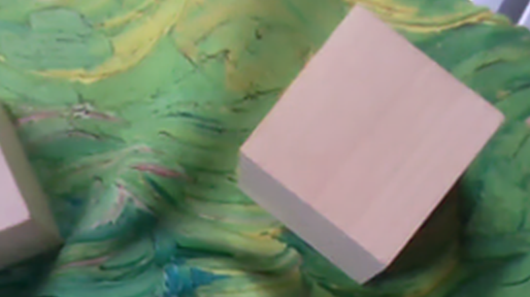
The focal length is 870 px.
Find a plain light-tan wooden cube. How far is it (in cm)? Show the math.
Position in the image: (369, 138)
Edge pixels: (295, 231), (430, 60)
Size in the image = √((430 - 295)² + (231 - 60)²) = 218 px
Real size ≈ 7.2 cm
Depth = focal length × real size / size in the image = 870 × 7.2 / 218 = 28.7 cm
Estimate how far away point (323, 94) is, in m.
0.273
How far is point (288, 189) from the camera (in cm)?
27.2
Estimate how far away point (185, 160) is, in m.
0.312
